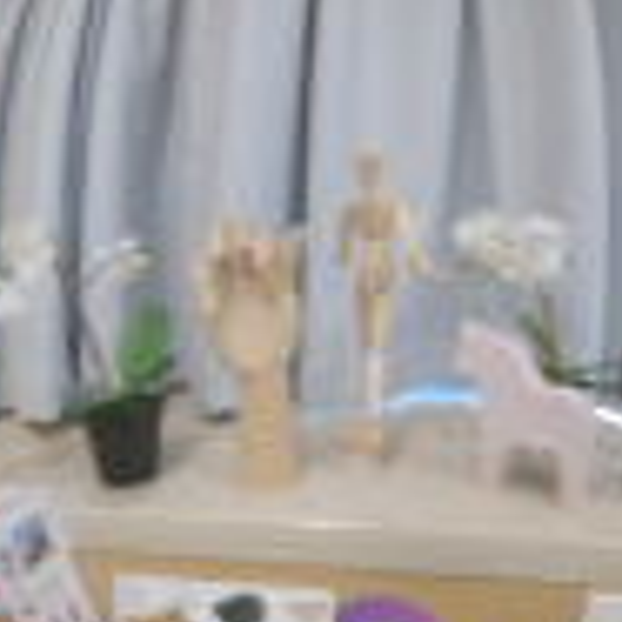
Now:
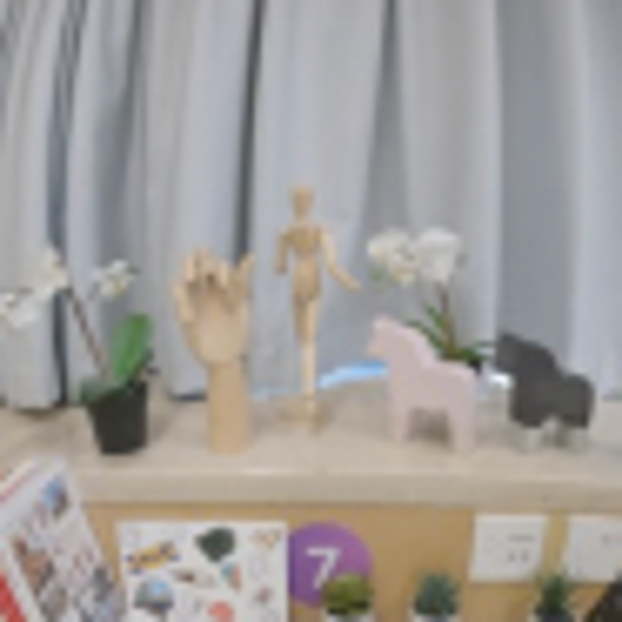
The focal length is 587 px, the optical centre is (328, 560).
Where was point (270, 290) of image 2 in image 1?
[329, 285]
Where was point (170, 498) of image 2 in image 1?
[183, 550]
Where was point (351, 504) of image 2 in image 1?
[423, 573]
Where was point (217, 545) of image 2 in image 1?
[241, 616]
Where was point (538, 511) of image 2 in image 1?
out of view
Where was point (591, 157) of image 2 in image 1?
out of view
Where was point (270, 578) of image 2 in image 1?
out of view
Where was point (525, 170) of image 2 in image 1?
out of view
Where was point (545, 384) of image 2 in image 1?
out of view
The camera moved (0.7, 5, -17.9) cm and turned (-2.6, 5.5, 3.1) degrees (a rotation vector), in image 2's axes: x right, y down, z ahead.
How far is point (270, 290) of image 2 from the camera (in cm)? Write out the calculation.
Same point in image 1: (329, 285)
Lens distortion: too large to triangulate
Estimated depth ~ 86.1 cm
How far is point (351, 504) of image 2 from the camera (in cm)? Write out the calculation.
Same point in image 1: (423, 573)
Lens distortion: small
With the camera's turn undone = (423, 573) rotated by (2.6, -5.5, -3.1) degrees = (366, 543)
Disparity in y = 543 - 504 = 39 px
Pixels from centre = 543 - 560 = -17 px
Depth = (focal length * move down - pixels from centre * move ahead) / disparity = (587 * 5 - (-17) * (-17.9)) / 39 = (2935 - 304.3) / 39 = 2630.7 / 39 = 67.5 cm
